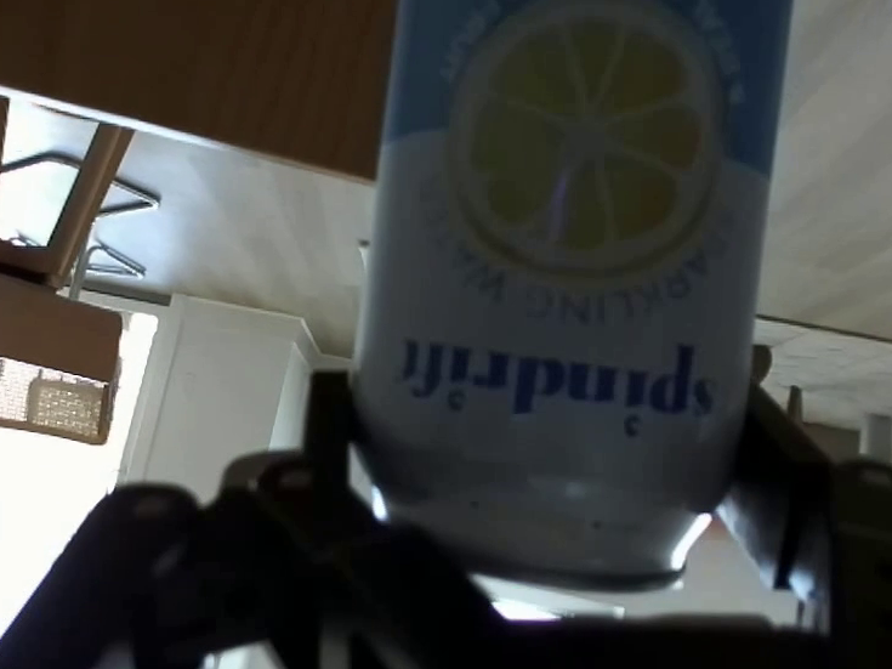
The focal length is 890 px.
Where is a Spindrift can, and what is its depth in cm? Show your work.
Position in the image: (554, 336)
Endpoints: (376, 196), (761, 241)
Apparent size = sqrt((761 - 376)^2 + (241 - 196)^2) = 388 px
Actual size: about 5.6 cm
Depth = focal length * actual size / apparent size = 890 * 5.6 / 388 = 12.8 cm
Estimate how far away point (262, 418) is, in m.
4.72
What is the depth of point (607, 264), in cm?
12.3
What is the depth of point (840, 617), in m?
0.09
